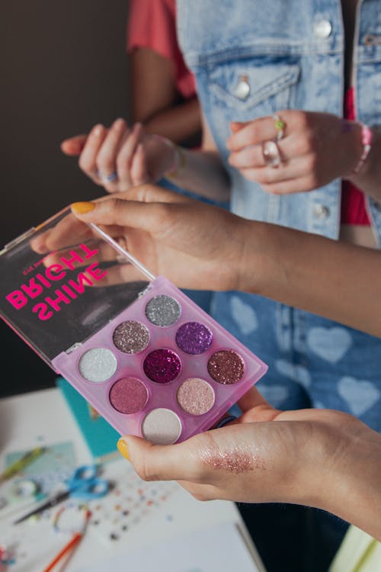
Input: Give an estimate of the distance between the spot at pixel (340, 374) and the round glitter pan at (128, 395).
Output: ~11 inches
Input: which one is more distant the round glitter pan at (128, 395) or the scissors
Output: The farther one is the scissors.
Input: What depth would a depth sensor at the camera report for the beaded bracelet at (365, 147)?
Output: Somewhere near 28 inches.
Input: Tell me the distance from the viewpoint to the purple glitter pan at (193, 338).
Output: 26 inches from the camera.
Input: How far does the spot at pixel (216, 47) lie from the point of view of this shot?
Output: It's 31 inches away.
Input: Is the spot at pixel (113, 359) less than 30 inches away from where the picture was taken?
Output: yep
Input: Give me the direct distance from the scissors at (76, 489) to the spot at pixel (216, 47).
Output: About 19 inches apart.
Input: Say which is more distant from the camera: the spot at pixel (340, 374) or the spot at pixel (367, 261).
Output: The spot at pixel (340, 374) is more distant.
